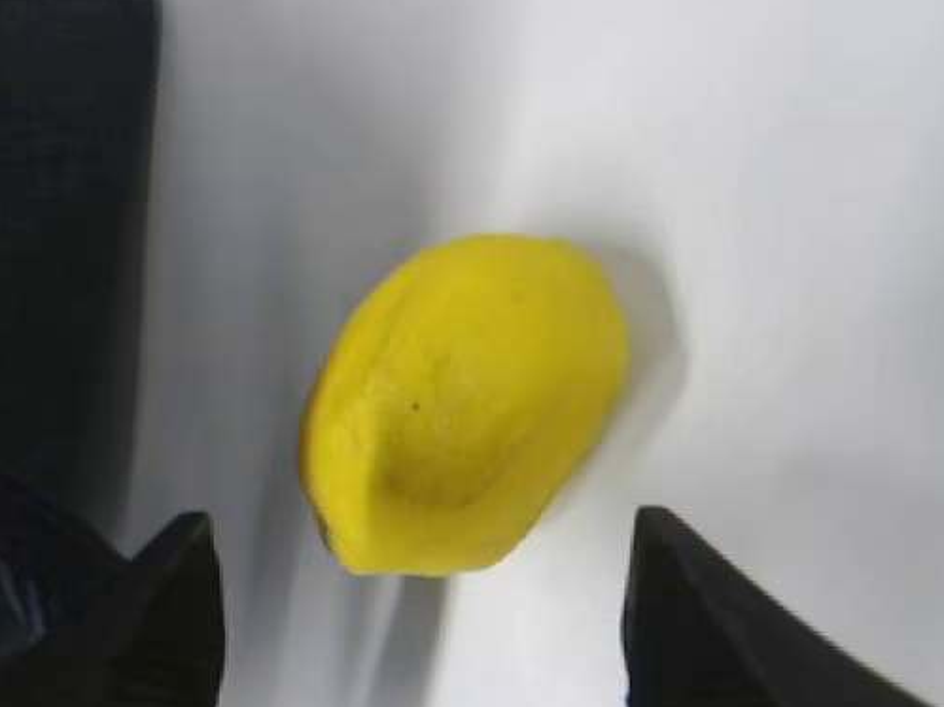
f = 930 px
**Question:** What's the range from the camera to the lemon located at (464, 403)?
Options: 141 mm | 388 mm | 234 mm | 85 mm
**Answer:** 141 mm

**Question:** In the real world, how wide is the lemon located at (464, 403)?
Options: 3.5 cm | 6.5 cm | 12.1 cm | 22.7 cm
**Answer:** 6.5 cm

